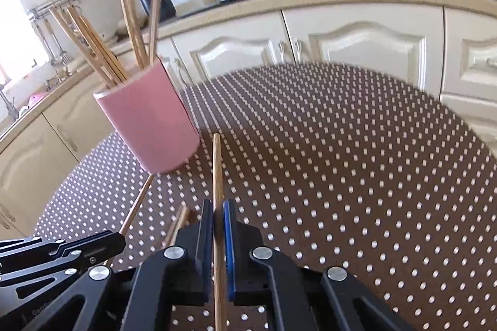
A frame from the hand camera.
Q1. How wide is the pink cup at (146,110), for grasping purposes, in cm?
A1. 7.6 centimeters

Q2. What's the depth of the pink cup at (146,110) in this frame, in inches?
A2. 8.9 inches

